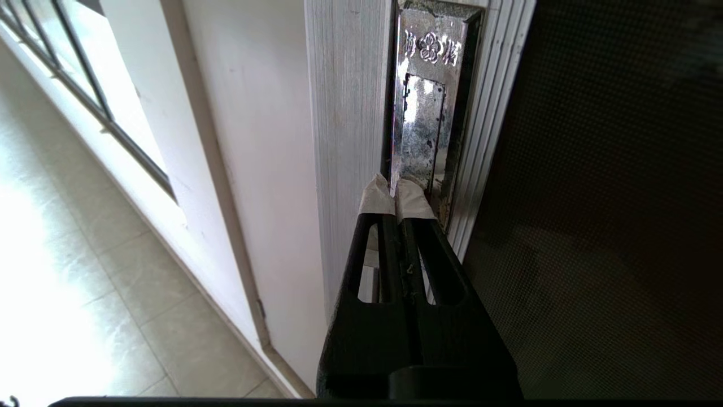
Distance between the pale tiled floor at (72,294) and the surface at (42,285) please
A: 0.41 meters
B: 0.20 meters
B

Work out how far the surface at (204,337) is from the camera's viewpoint.
A: 1.60 meters
B: 2.63 meters
A

Estimate the distance that separates the surface at (159,273) and the surface at (204,337).
A: 0.52 meters
B: 1.04 meters
A

